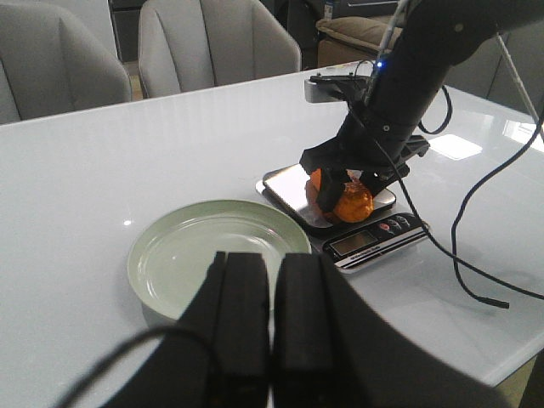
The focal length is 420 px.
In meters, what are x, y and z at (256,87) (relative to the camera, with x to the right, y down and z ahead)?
(-0.039, -0.234, 0.996)

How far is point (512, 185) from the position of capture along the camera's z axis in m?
0.64

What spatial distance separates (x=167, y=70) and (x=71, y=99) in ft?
0.85

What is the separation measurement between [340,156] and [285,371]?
367mm

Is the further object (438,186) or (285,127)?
(285,127)

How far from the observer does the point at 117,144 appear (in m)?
0.74

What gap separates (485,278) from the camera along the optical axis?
470 millimetres

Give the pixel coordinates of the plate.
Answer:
(212, 250)

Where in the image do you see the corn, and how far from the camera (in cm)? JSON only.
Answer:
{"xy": [352, 201], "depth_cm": 46.3}

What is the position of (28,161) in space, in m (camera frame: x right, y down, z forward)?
(-0.397, -0.038, 0.684)

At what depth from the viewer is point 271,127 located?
2.638 ft

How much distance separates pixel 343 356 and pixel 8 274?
0.51 meters

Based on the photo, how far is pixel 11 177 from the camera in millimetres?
645

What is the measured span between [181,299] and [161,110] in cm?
54.0

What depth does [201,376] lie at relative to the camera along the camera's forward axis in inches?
2.59

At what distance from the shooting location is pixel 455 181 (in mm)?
642

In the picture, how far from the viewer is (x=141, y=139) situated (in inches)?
29.75

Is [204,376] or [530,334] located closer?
[204,376]

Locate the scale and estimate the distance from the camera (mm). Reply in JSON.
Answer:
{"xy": [375, 240], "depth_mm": 481}

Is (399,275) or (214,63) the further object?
(214,63)
